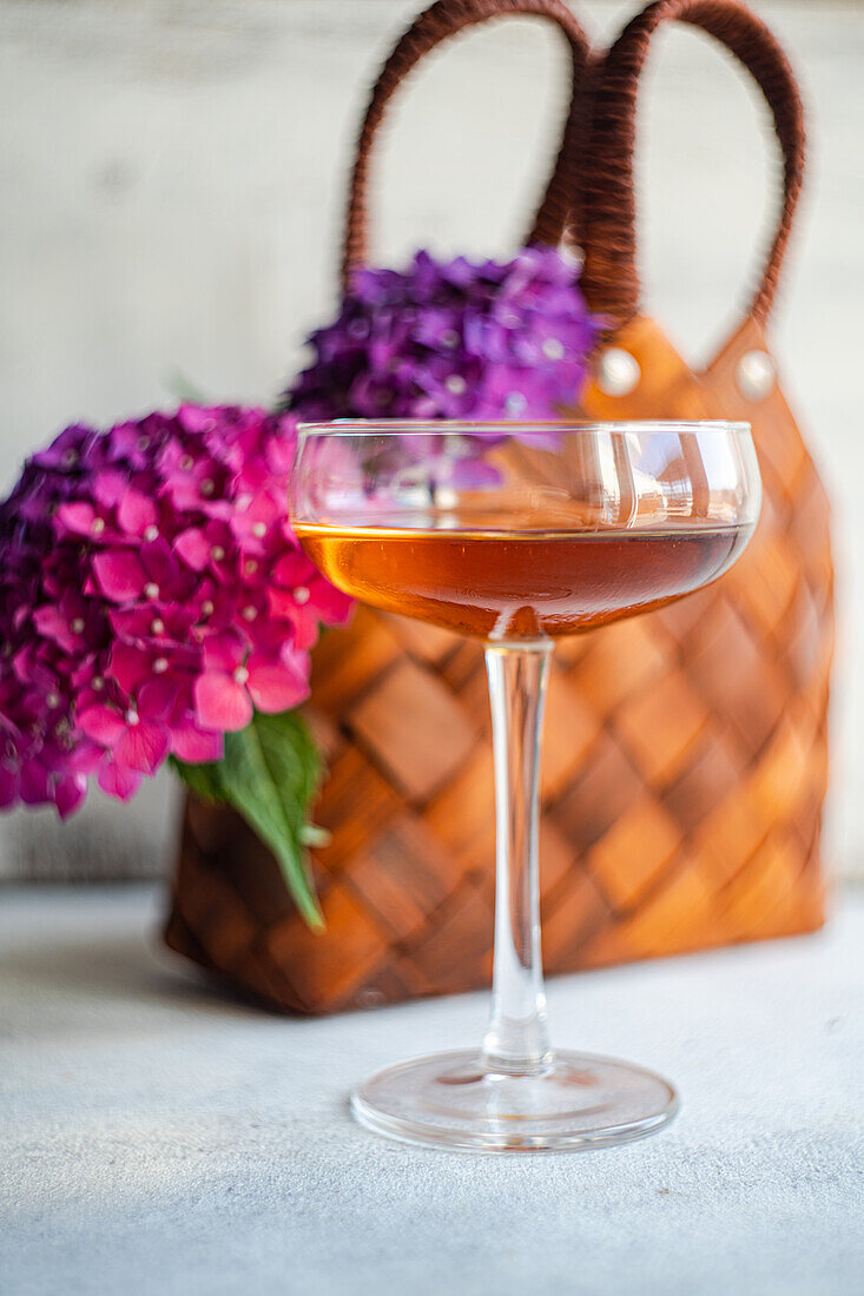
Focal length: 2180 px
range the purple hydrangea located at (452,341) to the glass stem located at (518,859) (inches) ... 5.3
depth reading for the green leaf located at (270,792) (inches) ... 20.5
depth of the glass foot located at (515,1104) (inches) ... 18.8
